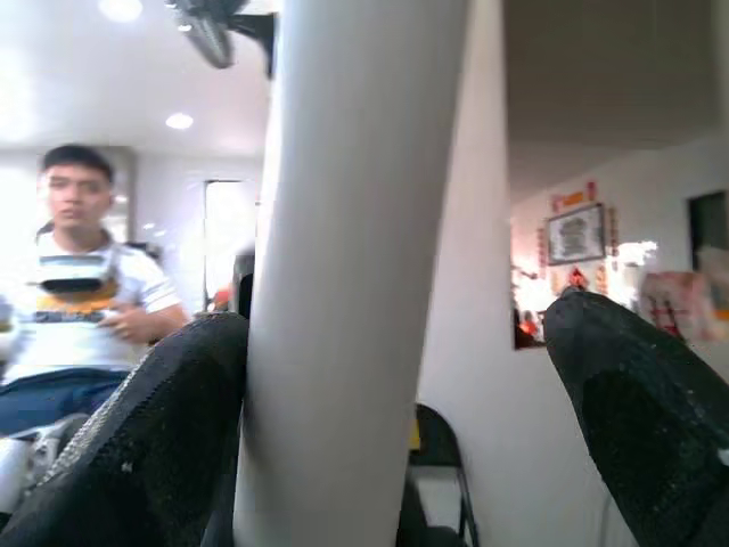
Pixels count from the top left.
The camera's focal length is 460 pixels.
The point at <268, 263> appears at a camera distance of 0.080 m.
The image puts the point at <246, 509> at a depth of 0.084 m.
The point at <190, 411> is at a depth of 0.069 m.
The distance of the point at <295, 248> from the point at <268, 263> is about 0.007 m.
